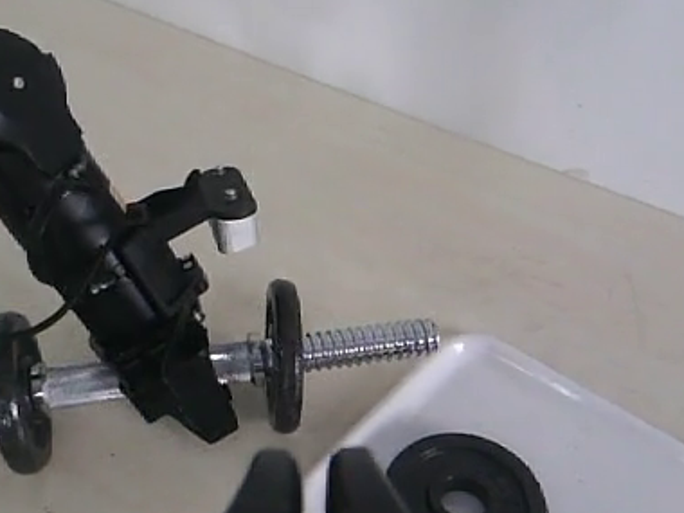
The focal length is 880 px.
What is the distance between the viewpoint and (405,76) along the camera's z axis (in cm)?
81.8

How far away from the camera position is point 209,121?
82.6 cm

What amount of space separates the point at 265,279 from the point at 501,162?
25.5 cm

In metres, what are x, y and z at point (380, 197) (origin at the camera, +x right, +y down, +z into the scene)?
(0.032, -0.050, 0.745)

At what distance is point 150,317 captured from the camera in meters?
0.461

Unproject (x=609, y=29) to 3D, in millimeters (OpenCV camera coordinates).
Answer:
(201, -171, 681)

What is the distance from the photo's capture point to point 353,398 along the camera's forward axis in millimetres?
575

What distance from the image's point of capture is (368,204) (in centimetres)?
73.6

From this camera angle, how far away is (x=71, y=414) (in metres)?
0.556

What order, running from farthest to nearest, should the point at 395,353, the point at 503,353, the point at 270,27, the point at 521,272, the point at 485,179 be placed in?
the point at 270,27 > the point at 485,179 > the point at 521,272 > the point at 503,353 > the point at 395,353

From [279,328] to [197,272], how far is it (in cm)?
5.8

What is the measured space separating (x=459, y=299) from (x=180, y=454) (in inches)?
9.22

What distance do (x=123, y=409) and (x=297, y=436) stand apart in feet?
0.373

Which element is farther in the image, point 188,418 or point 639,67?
point 639,67

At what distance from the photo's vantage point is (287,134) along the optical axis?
81.5cm

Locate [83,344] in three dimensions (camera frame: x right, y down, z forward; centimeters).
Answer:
(-17.6, 6.0, 60.0)

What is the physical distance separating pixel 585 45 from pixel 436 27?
5.24 inches

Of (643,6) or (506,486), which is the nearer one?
(506,486)

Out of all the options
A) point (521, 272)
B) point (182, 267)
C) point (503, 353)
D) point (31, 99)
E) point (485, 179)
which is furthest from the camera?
point (485, 179)

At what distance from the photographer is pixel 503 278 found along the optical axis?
2.201 ft

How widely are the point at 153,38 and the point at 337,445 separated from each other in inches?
22.44

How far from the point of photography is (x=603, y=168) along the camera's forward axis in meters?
0.752

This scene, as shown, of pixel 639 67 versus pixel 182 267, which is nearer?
pixel 182 267
